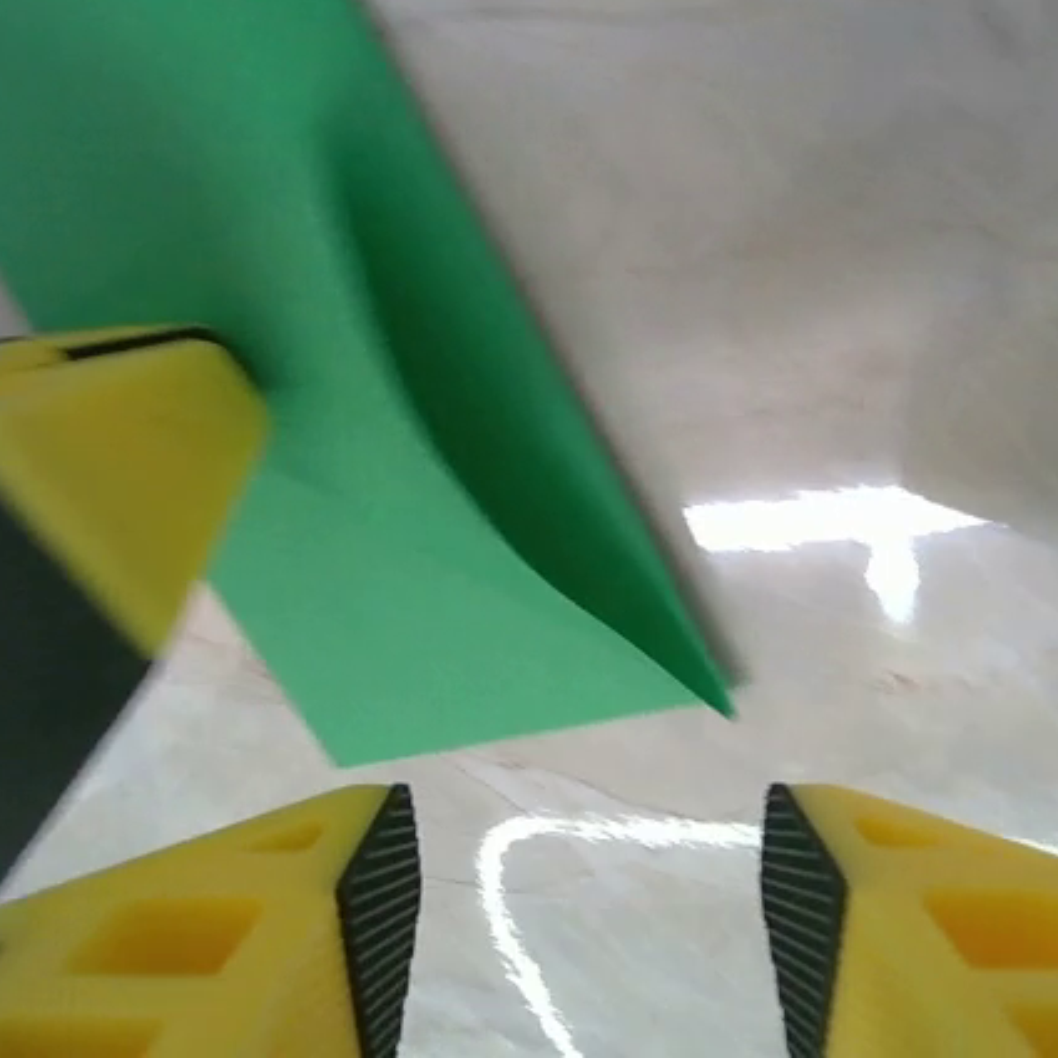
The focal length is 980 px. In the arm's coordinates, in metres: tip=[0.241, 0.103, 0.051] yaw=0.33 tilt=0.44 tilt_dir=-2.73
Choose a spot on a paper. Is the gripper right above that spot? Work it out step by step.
Paper: at (424, 598)
Going straight down, the gripper lands at: (733, 580)
Error right in the picture ~ -0.051 m
Error up in the picture ~ -0.019 m
Picture right, in the arm's axes = (cos(yaw), sin(yaw)) = (cos(0.33), sin(0.33)) = (0.946, 0.324)
Picture up, in the arm's axes = (-sin(yaw), cos(yaw)) = (-0.324, 0.946)
Move = error right * picture right + error up * picture up = -0.051 * (0.946, 0.324) + (-0.019) * (-0.324, 0.946) = (-0.042, -0.034) m
Goal = tip + move = (0.241, 0.103) + (-0.042, -0.034) = (0.199, 0.069) m
Length of the move = sqrt((-0.042)**2 + (-0.034)**2) = 0.054 m
Lined up (within 0.02 m)? 0.054 >= 0.02, so no
